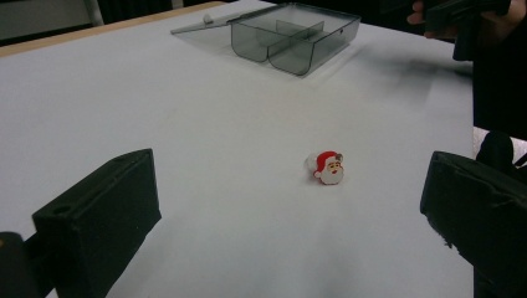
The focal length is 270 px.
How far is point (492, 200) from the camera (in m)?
0.063
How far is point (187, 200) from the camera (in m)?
0.183
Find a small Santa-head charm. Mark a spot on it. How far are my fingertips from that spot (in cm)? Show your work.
Where the fingertips would meet: at (286, 167), depth ≈ 11.4 cm
Small Santa-head charm: at (325, 163), depth ≈ 19.4 cm
Forward = object depth − fingertip depth = 19.4 − 11.4 = 8.0 cm
Right of the fingertips ≈ 3.4 cm
Down from the fingertips ≈ 0.3 cm
Distance = √(forward² + right² + down²) = √(8.0² + 3.4² + 0.3²) = 8.7 cm
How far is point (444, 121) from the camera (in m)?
0.291
